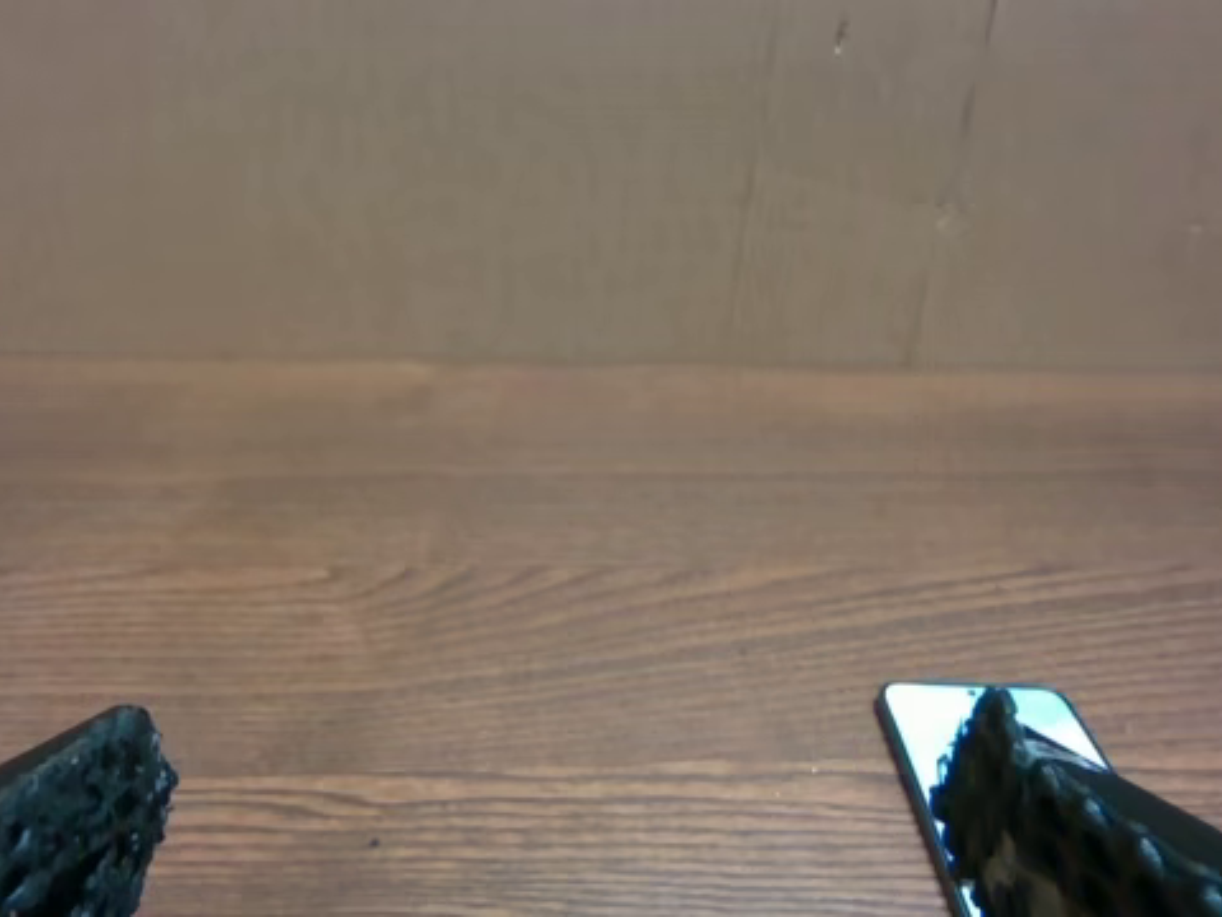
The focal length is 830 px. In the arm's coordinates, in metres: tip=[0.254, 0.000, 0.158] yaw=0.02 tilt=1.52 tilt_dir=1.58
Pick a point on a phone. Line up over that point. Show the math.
Phone: pixel (927, 709)
Spot straight below the gripper: below the picture
Error right in the picture ≈ 0.150 m
Error up in the picture ≈ 0.167 m
Picture right, in the arm's axes = (cos(yaw), sin(yaw)) = (cos(0.02), sin(0.02)) = (1.000, 0.020)
Picture up, in the arm's axes = (-sin(yaw), cos(yaw)) = (-0.020, 1.000)
Move = error right × picture right + error up × picture up = 0.150 × (1.000, 0.020) + 0.167 × (-0.020, 1.000) = (0.147, 0.170) m
New position = tip + move = (0.254, 0.000) + (0.147, 0.170) = (0.401, 0.170) m
Length of the move = √(0.147² + 0.170²) = 0.225 m
Lined up before moving (within 0.02 m)? 0.225 ≥ 0.02, so no
